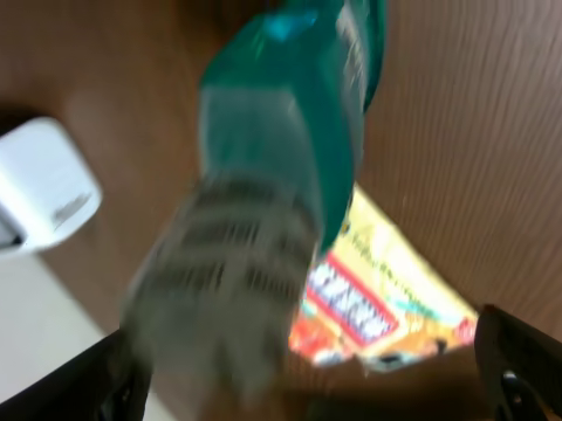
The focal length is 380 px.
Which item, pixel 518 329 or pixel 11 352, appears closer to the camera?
pixel 518 329

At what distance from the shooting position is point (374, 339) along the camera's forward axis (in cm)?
29.4

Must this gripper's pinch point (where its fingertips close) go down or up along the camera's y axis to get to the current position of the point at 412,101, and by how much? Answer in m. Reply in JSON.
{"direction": "up", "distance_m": 0.095}

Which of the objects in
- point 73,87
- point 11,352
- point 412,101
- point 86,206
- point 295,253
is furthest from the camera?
point 11,352

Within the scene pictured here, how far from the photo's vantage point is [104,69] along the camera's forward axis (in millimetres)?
249

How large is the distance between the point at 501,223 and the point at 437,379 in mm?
234

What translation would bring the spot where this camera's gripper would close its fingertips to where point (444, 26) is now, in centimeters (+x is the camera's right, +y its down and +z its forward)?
(7.2, -12.2, 8.1)

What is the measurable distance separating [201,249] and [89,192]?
290 mm

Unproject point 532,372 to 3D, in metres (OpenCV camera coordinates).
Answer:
(0.049, 0.031, 0.070)

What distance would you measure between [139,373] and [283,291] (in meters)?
0.047

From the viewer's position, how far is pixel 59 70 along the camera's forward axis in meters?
0.260

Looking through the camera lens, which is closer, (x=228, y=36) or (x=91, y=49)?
(x=228, y=36)

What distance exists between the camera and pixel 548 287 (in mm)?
266

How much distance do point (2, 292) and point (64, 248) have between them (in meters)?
0.082

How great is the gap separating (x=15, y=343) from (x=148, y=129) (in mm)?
341

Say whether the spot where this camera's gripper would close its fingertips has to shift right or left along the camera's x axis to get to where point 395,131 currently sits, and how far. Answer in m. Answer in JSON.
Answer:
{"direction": "right", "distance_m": 0.062}

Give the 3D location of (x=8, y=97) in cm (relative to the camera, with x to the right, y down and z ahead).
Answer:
(-20.1, -8.4, 29.0)

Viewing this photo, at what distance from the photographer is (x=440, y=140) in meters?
0.214

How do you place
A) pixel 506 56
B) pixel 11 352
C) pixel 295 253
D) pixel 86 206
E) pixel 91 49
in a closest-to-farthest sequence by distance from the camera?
pixel 295 253 < pixel 506 56 < pixel 91 49 < pixel 86 206 < pixel 11 352

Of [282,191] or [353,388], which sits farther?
[353,388]

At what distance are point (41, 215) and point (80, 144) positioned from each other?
61mm

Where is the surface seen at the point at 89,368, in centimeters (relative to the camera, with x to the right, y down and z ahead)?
(-3.6, 3.0, 7.4)

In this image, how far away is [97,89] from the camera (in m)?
0.261

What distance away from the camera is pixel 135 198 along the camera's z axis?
33.0 cm

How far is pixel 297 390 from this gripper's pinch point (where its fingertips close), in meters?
0.466

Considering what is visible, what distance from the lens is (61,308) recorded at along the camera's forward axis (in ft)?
1.639

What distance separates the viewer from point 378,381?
1.426 ft
